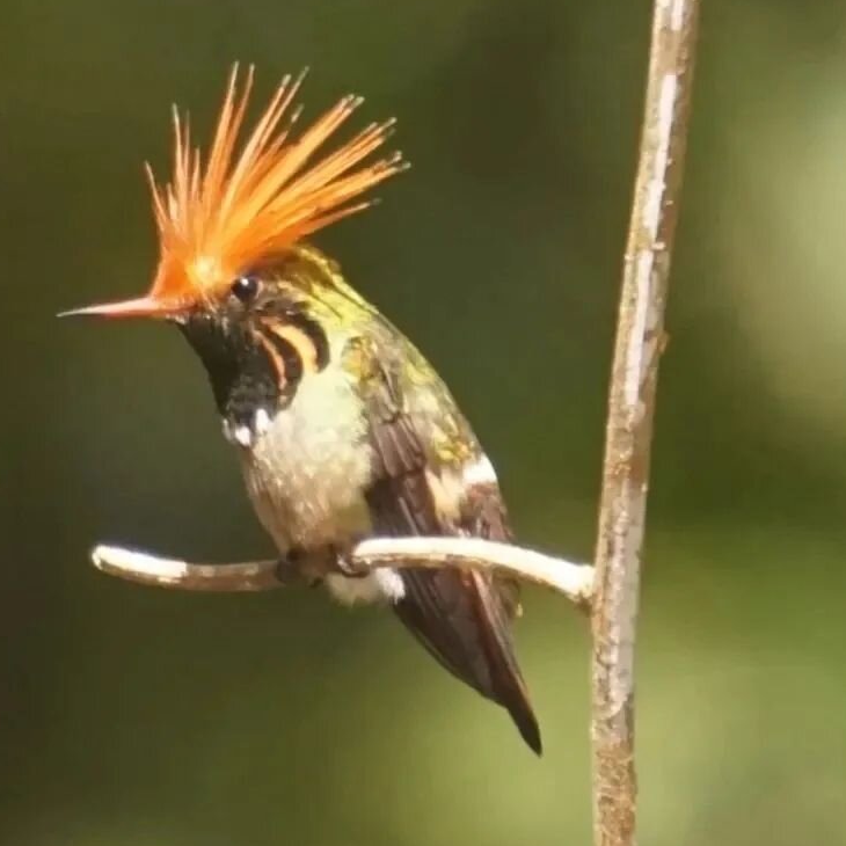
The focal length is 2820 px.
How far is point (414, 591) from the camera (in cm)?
26.1
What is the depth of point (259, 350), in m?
0.253
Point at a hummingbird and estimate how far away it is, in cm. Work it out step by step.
Pixel: (328, 376)
Edges: (174, 109), (534, 750)
Apparent size = sqrt((534 - 174)**2 + (750 - 109)**2) = 735 px
Actual size ~ 6.7 cm
Depth = focal length * actual size / apparent size = 2820 * 6.7 / 735 = 25.7 cm
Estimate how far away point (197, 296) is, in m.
0.244
